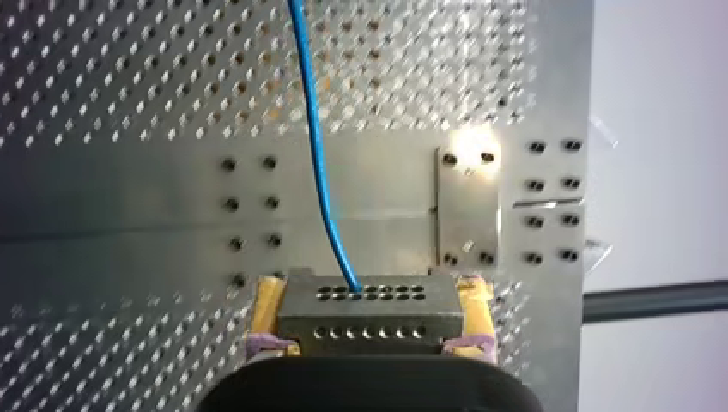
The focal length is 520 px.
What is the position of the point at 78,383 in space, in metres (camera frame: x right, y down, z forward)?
(-0.226, 0.128, 0.407)

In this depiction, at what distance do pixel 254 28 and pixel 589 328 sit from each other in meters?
0.38

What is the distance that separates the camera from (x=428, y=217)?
1.378 feet

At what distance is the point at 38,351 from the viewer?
0.40 meters

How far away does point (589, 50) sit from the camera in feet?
1.35

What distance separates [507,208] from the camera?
0.42 meters

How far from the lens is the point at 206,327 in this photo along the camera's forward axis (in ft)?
1.36

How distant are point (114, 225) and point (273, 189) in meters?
0.12

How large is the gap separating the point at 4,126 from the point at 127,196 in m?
0.10

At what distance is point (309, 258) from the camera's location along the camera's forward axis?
1.358 feet

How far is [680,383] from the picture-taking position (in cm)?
48.0

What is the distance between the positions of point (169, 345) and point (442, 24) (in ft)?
1.08

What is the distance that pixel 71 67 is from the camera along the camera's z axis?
37.1 centimetres

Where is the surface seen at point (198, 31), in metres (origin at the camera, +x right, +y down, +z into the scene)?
(-0.122, -0.137, 0.376)
